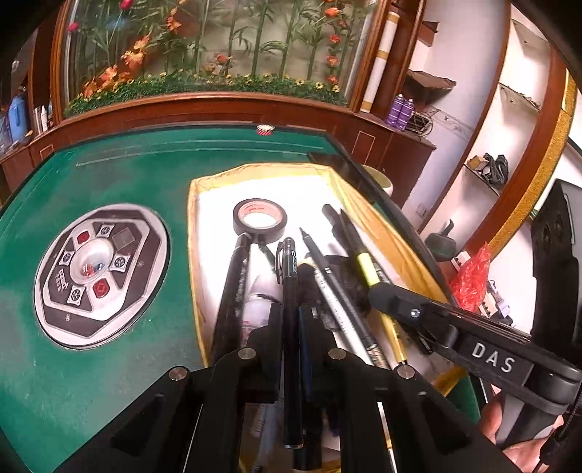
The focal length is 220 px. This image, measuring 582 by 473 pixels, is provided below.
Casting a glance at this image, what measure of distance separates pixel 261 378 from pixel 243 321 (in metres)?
0.070

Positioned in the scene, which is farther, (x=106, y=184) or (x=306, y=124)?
(x=306, y=124)

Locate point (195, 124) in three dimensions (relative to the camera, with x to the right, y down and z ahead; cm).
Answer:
(-22.6, -31.2, 45.1)

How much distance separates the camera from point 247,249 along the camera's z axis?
0.665 feet

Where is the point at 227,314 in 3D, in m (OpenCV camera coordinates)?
(-0.038, 0.040, 0.135)

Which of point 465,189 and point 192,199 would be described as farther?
point 465,189

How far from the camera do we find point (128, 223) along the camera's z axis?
21.6cm

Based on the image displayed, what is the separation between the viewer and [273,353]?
0.081 meters

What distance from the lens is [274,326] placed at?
0.099m

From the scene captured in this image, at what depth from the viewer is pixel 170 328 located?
6.12 inches

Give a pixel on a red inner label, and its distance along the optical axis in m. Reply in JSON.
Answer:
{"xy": [259, 217], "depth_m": 0.239}

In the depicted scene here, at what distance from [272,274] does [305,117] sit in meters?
1.164

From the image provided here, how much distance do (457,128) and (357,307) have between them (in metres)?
1.506

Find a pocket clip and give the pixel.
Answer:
[279, 262]

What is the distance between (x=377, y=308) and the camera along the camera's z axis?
139mm

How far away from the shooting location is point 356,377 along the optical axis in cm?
6.5

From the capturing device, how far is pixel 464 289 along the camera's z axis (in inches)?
27.80

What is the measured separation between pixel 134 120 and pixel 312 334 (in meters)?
1.295

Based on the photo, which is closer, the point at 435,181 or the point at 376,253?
the point at 376,253
